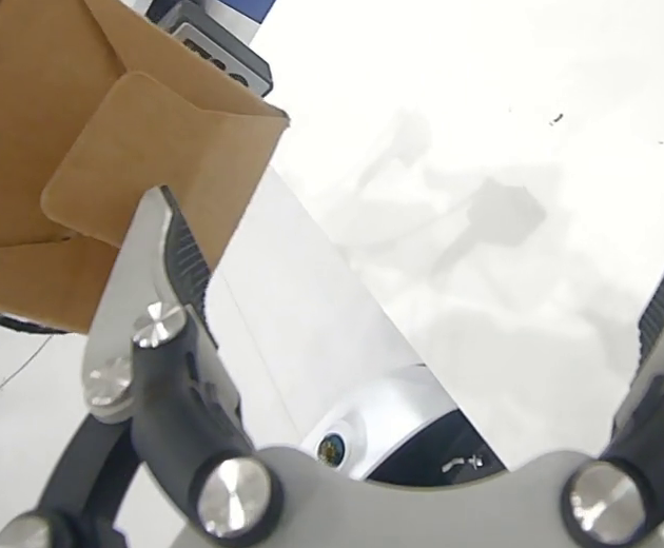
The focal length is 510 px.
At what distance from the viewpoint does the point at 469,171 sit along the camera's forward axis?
0.39 metres

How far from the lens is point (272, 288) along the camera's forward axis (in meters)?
1.70

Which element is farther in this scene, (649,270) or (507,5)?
(507,5)

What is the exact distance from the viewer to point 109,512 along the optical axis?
91 mm

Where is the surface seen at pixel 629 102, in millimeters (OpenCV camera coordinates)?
(204, -112, 305)

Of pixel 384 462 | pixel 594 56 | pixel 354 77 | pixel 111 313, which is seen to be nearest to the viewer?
pixel 111 313

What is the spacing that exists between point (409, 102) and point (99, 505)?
419 mm

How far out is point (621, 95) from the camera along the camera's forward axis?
30.9 centimetres

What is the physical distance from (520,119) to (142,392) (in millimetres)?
354

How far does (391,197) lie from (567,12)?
8.31 inches

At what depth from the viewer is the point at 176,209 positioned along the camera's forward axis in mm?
118

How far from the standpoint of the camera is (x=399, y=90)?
45.7cm

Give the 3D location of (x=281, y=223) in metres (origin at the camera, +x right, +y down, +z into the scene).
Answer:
(-0.149, -0.168, 1.732)

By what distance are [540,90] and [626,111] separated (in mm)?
69

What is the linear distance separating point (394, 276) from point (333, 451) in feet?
1.55

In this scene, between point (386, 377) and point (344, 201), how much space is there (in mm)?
451

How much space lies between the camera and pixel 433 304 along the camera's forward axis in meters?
0.40

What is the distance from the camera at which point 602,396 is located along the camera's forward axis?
305 mm

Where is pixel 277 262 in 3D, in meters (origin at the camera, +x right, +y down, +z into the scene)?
(-0.156, -0.041, 1.703)

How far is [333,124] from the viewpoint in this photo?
1.698ft

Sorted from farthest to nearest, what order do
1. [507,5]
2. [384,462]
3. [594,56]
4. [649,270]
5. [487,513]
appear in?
[384,462], [507,5], [594,56], [649,270], [487,513]

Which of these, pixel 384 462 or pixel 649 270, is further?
pixel 384 462
